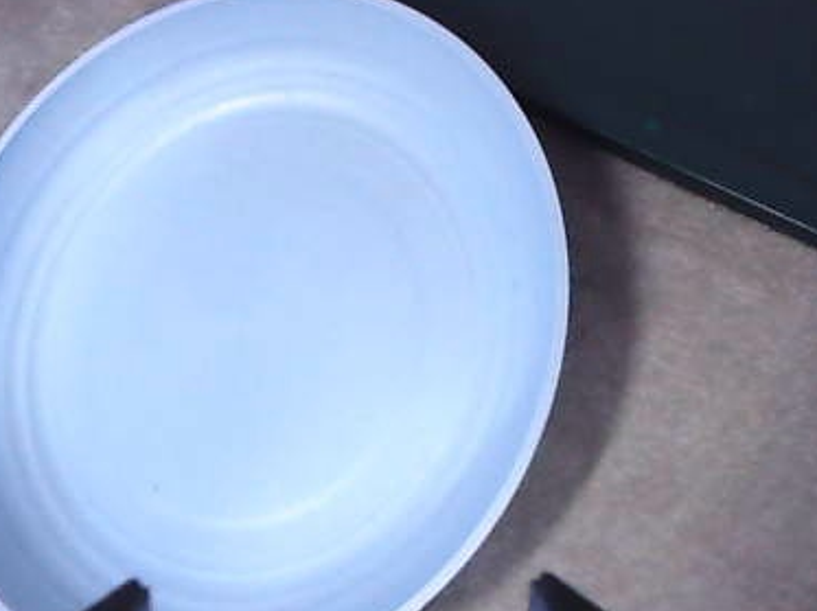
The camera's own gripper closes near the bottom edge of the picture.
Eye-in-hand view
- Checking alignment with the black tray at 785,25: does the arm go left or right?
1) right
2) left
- 1
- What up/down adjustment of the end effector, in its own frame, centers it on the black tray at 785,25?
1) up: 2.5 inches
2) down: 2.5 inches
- 1
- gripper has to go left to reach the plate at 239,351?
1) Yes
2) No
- 1
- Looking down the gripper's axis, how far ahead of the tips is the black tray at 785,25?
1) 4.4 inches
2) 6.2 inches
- 2
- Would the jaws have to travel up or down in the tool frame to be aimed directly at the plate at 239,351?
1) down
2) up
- 1
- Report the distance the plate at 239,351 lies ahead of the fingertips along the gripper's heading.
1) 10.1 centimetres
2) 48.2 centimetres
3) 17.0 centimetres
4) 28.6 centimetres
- 3
